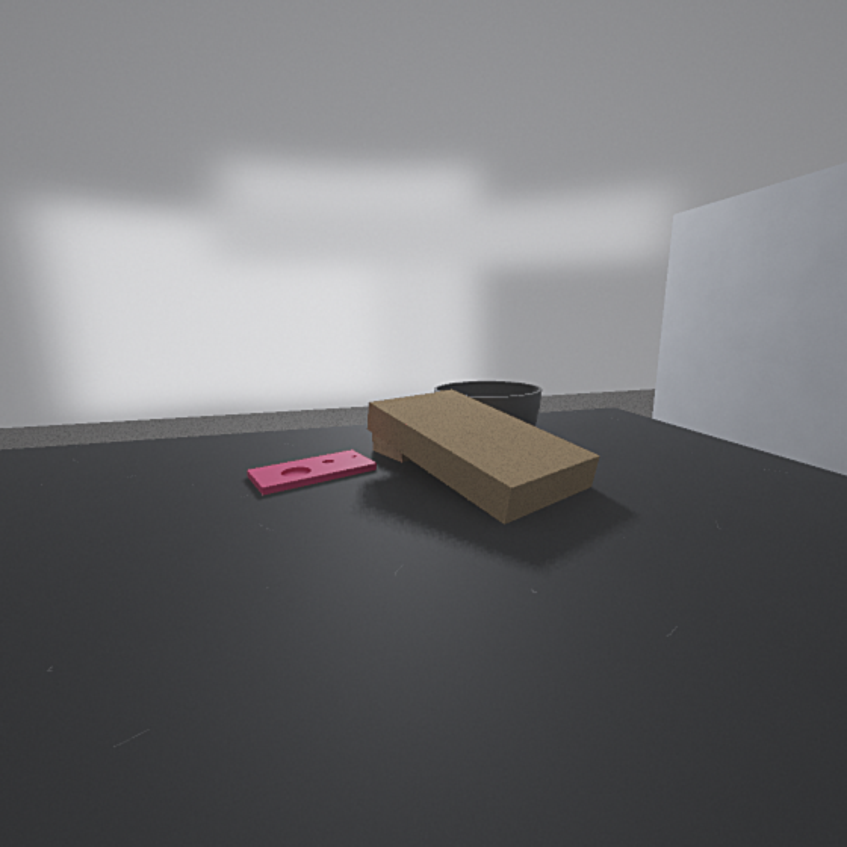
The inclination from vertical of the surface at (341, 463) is 89°.
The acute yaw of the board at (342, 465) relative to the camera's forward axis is 56°.
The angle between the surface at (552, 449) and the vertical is 79°.
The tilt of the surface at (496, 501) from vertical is 0°.
